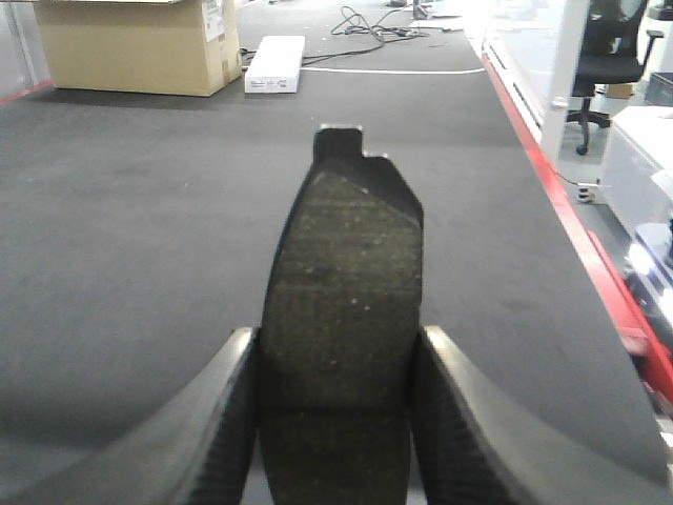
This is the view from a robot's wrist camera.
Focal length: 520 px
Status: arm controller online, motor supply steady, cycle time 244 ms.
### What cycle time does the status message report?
244 ms

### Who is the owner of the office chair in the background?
The photo does not show who owns the office chair.

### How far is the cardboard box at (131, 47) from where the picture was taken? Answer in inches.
51.3 inches

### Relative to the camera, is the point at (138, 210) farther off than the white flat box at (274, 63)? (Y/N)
N

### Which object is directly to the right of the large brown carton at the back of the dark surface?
A white box is next to the large brown carton, on its right.

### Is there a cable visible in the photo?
Yes, a dark cable is visible toward the back of the photo.

